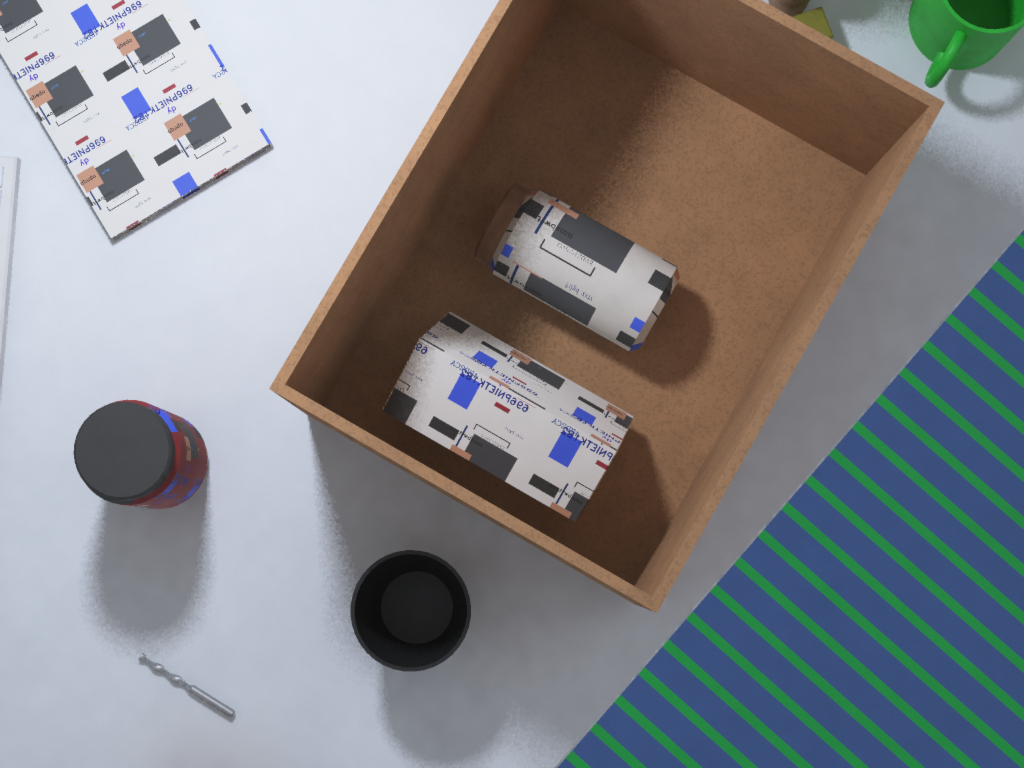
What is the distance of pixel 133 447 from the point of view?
125.5 centimetres

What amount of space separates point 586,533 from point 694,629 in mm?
766

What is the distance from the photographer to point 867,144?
1.34 m

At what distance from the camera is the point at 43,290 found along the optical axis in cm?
140.6

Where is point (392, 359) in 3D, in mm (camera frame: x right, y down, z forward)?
(-95, -20, 1398)

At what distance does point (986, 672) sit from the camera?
6.910 feet

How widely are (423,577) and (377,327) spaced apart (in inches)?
7.97

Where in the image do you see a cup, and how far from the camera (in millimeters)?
[410, 610], 1377 millimeters

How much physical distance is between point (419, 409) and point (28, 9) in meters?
0.47

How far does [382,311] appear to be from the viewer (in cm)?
140.1

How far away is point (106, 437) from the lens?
1256 millimetres

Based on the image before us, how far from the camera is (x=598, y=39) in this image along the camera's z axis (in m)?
1.42

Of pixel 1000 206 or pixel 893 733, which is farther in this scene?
pixel 893 733

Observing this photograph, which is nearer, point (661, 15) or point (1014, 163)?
point (661, 15)

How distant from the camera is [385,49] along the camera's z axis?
56.13 inches

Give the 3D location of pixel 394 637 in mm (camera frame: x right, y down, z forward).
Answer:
(-92, 199, 1371)

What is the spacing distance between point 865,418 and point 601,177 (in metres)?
0.83
